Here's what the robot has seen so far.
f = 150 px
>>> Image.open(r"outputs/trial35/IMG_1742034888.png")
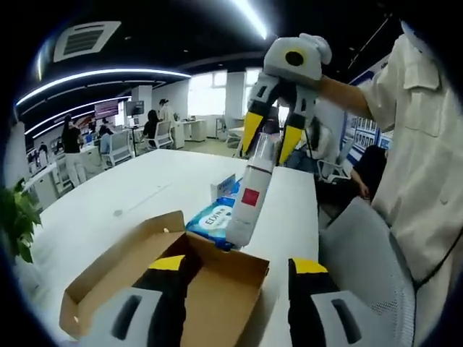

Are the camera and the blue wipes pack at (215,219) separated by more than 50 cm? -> no
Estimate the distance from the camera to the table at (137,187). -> about 54.7 cm
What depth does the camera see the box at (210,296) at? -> about 22.0 cm
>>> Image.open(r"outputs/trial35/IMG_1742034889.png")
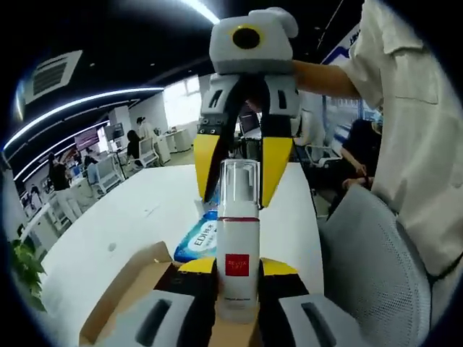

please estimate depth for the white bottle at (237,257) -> about 8.8 cm
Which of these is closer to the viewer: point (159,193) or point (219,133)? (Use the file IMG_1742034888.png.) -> point (159,193)
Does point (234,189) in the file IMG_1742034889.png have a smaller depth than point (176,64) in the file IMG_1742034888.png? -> yes
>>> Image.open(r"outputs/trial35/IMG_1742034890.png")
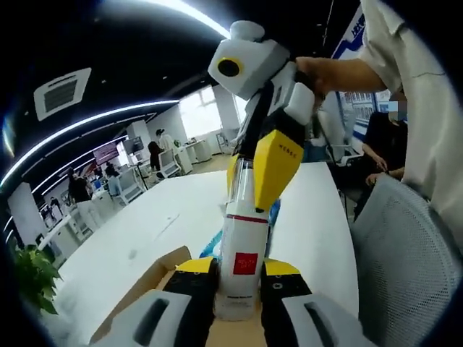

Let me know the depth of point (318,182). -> about 51.9 cm
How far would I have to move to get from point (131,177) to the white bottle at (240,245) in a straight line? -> about 290.9 cm
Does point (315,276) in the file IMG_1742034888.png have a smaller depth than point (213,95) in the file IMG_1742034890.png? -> yes
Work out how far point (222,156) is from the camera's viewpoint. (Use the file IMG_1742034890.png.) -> about 472.1 cm
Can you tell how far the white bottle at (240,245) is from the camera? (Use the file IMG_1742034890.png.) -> about 9.3 cm
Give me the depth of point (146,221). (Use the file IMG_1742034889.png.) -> about 46.5 cm
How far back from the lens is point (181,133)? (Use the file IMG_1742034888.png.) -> about 360.3 cm
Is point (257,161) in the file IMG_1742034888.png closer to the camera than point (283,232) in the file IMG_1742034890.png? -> yes
